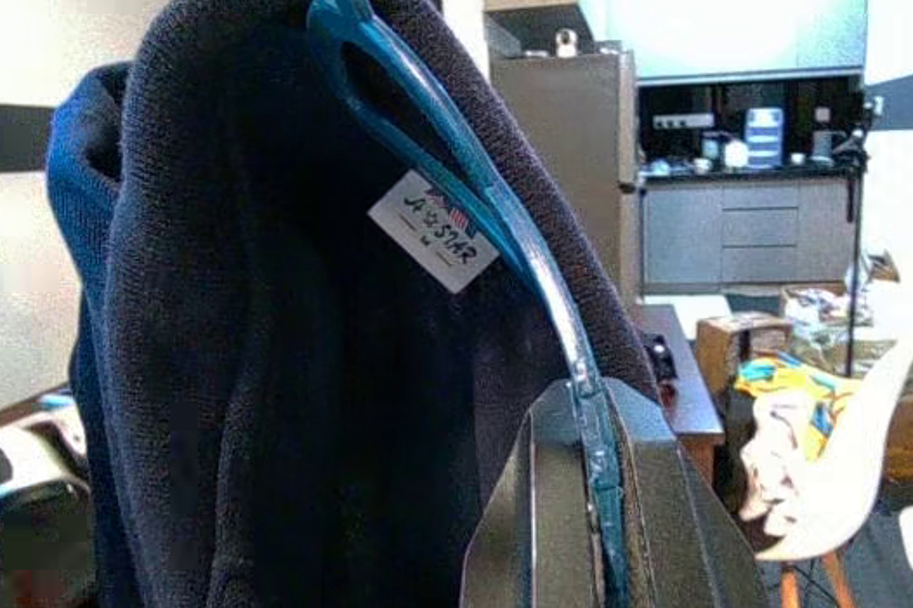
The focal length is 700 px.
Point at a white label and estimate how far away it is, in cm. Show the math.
Pixel: (436, 228)
Edges: (389, 191), (478, 273)
Size in the image = sqrt((478 - 389)^2 + (273 - 191)^2) = 121 px
True size ≈ 2.3 cm
Distance = focal length * true size / size in the image = 700 * 2.3 / 121 = 13.3 cm
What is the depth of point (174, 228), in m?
0.12
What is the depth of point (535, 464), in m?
0.08
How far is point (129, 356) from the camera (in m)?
0.12
